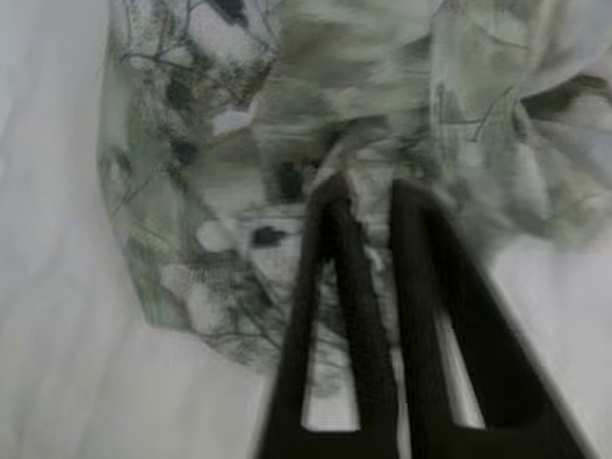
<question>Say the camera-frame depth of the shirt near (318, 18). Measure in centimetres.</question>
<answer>40.1</answer>
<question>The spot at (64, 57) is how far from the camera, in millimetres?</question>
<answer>517</answer>
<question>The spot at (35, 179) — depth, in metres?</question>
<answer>0.537</answer>
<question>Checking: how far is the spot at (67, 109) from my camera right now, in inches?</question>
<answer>20.6</answer>
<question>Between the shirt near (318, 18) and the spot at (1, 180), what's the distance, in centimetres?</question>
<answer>28.1</answer>
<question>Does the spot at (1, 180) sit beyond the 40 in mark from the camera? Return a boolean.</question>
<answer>False</answer>
